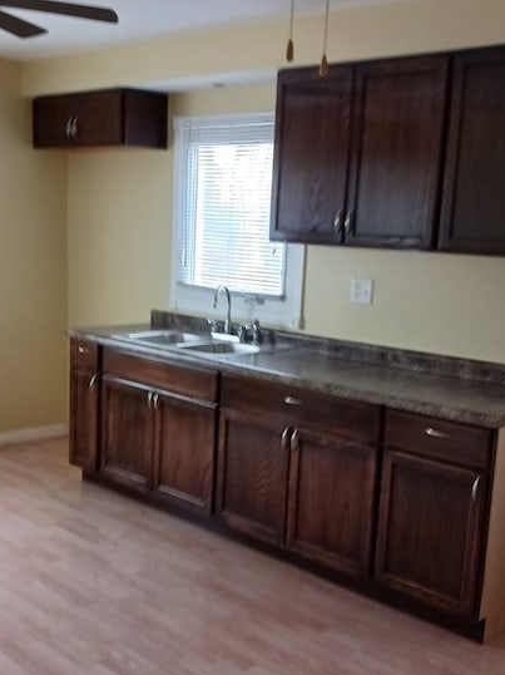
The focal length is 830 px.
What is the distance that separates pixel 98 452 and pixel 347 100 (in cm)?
227

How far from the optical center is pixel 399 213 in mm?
3499

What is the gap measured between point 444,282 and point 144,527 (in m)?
1.86

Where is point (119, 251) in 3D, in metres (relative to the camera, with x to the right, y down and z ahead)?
(-0.85, -0.54, 5.37)

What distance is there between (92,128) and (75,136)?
6.9 inches

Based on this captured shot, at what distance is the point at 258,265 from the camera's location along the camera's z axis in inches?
179

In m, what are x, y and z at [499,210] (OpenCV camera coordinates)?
(0.93, -0.48, 3.19)

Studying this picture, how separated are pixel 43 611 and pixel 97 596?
0.77ft

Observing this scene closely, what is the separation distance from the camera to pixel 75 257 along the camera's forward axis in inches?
224

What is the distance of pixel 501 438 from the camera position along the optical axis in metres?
2.94

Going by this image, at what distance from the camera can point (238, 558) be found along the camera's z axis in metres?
3.76

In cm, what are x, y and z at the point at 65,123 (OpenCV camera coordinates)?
(-113, -129, 514)

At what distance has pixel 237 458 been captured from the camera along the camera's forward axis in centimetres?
383

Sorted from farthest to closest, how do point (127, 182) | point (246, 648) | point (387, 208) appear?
1. point (127, 182)
2. point (387, 208)
3. point (246, 648)

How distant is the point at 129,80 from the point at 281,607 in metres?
2.92

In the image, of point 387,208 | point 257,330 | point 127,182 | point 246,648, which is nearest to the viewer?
point 246,648

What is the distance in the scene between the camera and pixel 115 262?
541 centimetres

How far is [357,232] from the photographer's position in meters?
3.65

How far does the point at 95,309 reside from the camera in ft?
18.3

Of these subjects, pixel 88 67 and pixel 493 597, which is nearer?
pixel 493 597

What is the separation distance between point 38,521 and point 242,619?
55.8 inches

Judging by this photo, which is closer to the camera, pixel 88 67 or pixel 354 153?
pixel 354 153

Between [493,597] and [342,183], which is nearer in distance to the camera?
[493,597]
